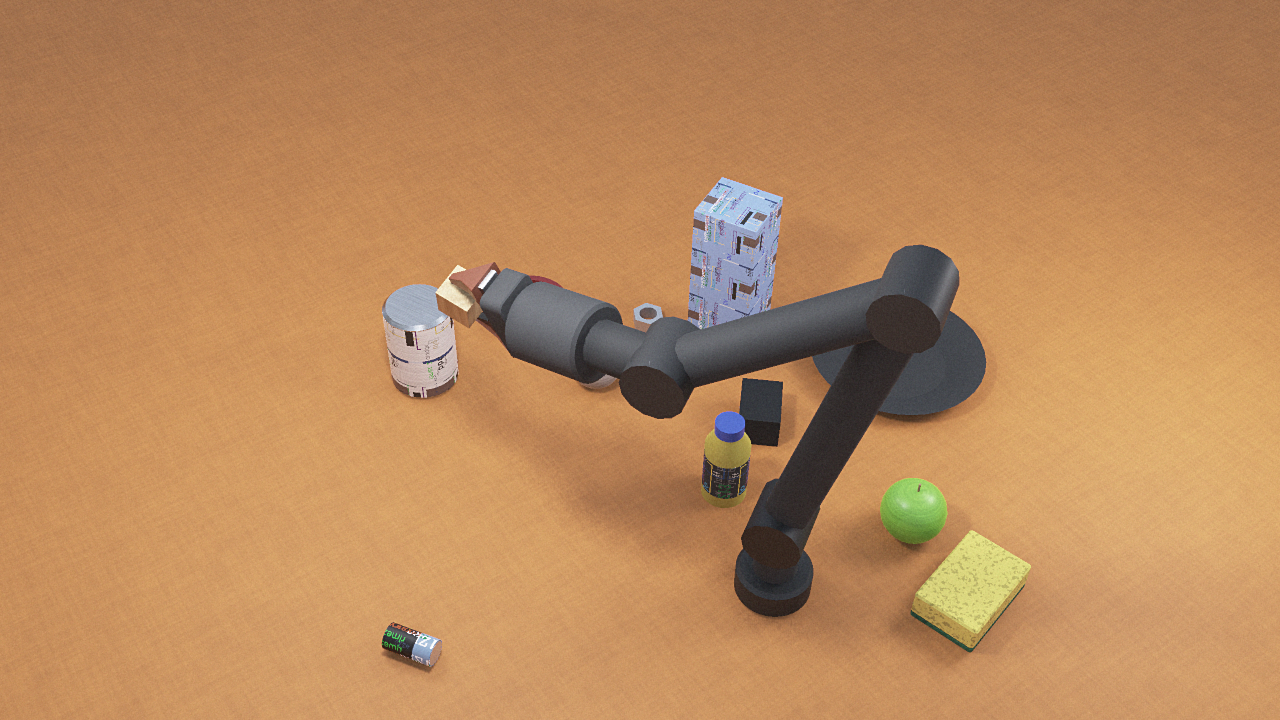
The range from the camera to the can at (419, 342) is 1.5 metres.
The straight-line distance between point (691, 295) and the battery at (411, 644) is 0.5 metres.
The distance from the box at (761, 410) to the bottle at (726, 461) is 0.1 metres.
